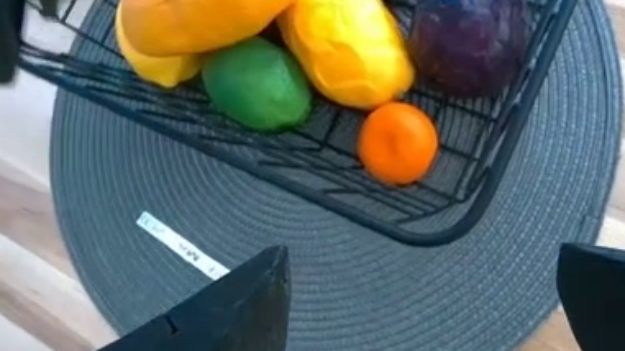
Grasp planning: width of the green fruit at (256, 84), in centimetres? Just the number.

5.4

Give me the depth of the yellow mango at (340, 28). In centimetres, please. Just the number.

28.3

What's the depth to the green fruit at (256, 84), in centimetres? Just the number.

29.6

